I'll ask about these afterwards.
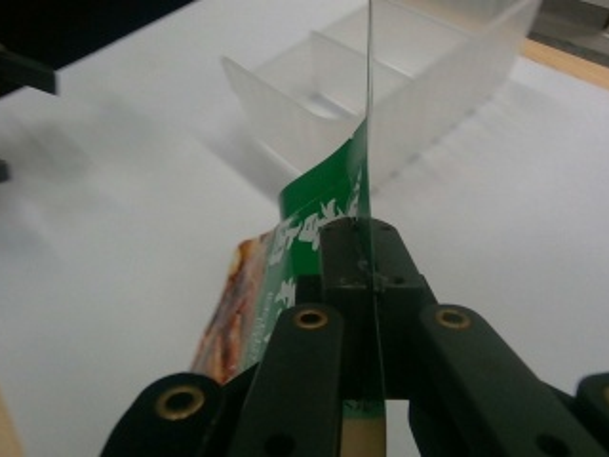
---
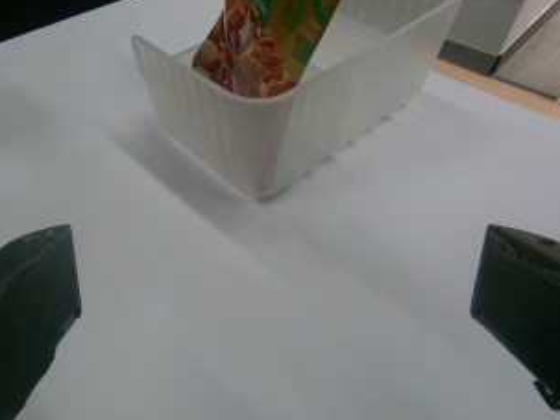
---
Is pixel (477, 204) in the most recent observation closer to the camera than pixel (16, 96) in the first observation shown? Yes.
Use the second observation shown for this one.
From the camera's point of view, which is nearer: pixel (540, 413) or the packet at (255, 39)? pixel (540, 413)
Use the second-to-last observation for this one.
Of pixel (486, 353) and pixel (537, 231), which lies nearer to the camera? pixel (486, 353)
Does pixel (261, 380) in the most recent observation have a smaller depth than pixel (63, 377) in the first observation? Yes.
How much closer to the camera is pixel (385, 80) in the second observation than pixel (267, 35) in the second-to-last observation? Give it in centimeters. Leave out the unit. 16.9
